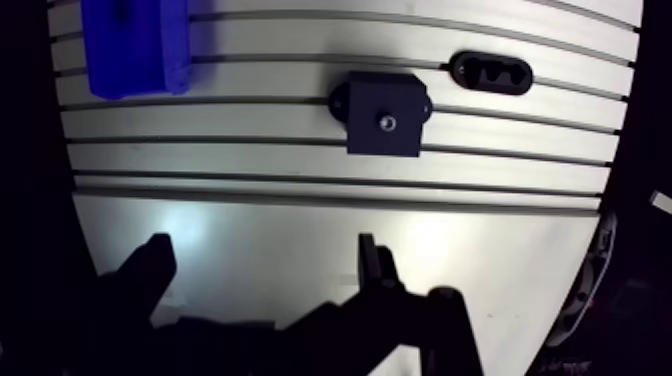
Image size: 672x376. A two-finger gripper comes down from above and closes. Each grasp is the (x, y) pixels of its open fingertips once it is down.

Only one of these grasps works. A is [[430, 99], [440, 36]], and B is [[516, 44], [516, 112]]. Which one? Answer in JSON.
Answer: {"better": "B", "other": "misses"}

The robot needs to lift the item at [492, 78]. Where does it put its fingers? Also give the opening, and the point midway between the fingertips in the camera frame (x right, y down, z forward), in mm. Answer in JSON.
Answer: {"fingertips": [[491, 99], [498, 53]], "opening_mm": 56, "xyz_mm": [188, -140, 396]}

